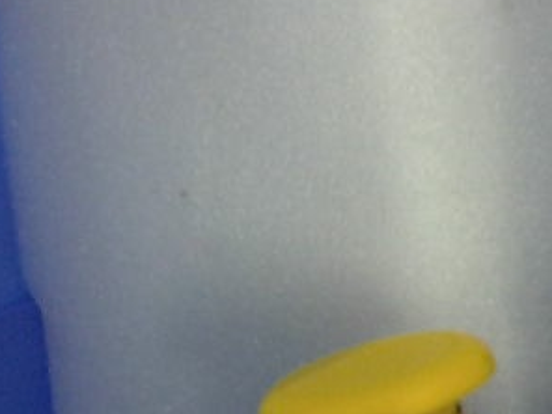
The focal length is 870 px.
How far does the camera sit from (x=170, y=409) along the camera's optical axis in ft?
0.556

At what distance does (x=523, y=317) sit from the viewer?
0.518 ft

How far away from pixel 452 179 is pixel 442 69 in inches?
0.80

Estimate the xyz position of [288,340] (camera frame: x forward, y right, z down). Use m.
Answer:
(0.166, 0.002, 0.026)

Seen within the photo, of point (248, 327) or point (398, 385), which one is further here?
point (248, 327)

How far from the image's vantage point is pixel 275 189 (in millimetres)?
166

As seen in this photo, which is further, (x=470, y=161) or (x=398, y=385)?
(x=470, y=161)

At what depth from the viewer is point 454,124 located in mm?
159

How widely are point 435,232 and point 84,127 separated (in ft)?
0.227

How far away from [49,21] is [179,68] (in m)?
0.026

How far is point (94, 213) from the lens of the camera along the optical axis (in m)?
0.172

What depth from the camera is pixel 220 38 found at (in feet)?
0.547

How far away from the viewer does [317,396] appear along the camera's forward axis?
0.439 feet

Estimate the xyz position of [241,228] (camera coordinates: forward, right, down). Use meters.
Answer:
(0.167, -0.006, 0.004)

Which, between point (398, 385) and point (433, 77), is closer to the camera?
point (398, 385)

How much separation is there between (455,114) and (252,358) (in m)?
0.060

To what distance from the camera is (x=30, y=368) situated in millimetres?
168

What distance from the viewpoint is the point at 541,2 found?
0.510 feet

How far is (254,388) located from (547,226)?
6.4 centimetres

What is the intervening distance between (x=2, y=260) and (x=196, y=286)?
3.6 cm

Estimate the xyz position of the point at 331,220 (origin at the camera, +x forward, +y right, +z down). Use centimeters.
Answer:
(16.4, 1.0, 0.3)
